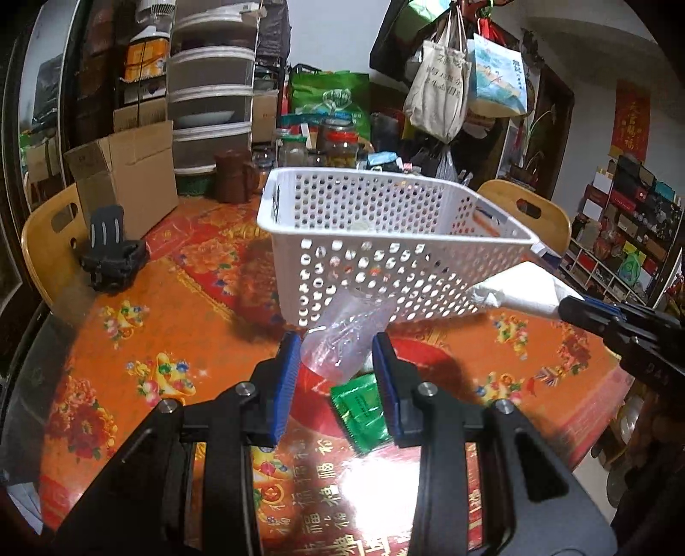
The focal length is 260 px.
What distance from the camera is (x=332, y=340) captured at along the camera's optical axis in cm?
12.4

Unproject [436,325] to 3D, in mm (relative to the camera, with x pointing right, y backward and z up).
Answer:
(121, -295, -65)

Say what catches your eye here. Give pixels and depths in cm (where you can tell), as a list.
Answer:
- white perforated basket (385, 256): 20.7 cm
- clear soft plastic cup (342, 337)
- black phone stand (114, 252): 26.2 cm
- packet (364, 406): 19.3 cm

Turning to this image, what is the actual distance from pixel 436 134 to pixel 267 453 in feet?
3.44

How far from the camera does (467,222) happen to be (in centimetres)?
36.8

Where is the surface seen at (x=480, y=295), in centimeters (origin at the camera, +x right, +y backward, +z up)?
(10.3, -16.6, -1.8)

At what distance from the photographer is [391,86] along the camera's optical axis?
1.23 metres

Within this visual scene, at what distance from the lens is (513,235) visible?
0.28 m

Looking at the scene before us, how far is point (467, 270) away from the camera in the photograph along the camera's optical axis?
0.766 ft

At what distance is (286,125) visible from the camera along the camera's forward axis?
100.9cm

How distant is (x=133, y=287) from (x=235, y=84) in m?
0.50

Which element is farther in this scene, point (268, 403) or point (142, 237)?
point (142, 237)

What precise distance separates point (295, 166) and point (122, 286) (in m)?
0.43

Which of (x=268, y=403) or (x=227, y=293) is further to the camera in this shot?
(x=227, y=293)

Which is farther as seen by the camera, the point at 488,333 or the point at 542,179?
the point at 542,179

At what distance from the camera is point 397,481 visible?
0.15m

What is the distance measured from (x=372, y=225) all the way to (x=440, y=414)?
36.1cm

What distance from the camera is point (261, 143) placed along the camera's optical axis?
961 millimetres
